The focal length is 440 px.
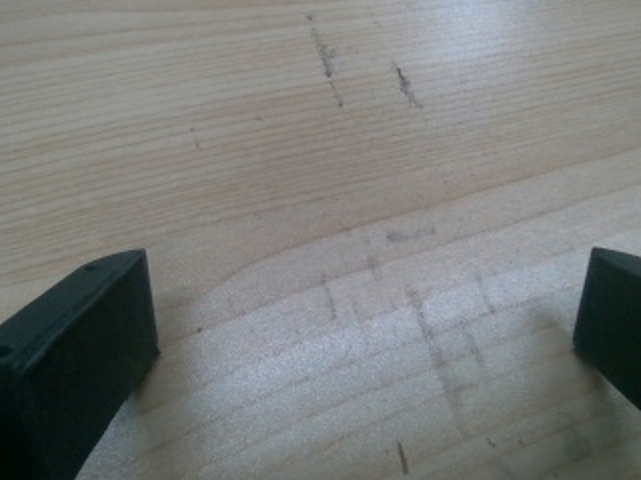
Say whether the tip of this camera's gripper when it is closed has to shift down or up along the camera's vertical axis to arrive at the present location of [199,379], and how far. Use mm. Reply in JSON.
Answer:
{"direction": "down", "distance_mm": 23}

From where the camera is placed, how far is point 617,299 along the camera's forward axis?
75mm

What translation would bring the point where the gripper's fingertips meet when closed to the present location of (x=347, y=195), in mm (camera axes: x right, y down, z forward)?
(-2, -19, 1)

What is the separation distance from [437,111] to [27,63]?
0.129 metres

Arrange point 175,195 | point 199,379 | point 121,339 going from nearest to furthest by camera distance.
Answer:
point 121,339
point 199,379
point 175,195

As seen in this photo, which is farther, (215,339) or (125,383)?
(215,339)

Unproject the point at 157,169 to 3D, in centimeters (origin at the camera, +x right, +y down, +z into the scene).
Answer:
(-4.4, -1.9, 11.8)

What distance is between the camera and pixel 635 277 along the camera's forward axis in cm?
7.2

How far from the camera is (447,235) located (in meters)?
0.109

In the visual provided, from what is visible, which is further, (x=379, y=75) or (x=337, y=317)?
(x=379, y=75)

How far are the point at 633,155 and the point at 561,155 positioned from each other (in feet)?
0.066

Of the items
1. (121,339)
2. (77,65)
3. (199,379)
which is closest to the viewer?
(121,339)

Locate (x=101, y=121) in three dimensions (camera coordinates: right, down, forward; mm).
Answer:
(-64, -35, 126)

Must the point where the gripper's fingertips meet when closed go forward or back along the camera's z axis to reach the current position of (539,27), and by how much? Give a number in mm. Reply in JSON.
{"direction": "forward", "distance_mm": 29}

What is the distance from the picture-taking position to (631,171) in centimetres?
11.7

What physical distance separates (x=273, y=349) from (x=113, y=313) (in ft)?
0.121

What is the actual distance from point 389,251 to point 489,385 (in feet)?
0.122

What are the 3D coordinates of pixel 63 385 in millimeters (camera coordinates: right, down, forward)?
(-35, 20, 59)

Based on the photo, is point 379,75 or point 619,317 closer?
point 619,317

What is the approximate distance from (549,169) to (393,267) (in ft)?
0.174

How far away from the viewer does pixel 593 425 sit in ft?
0.292

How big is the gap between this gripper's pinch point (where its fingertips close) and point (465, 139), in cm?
4.8

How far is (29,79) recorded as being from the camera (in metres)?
0.133

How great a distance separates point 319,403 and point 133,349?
39 mm

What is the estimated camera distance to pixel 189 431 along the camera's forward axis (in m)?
0.089

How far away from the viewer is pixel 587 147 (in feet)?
0.396

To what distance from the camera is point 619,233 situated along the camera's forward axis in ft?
0.357
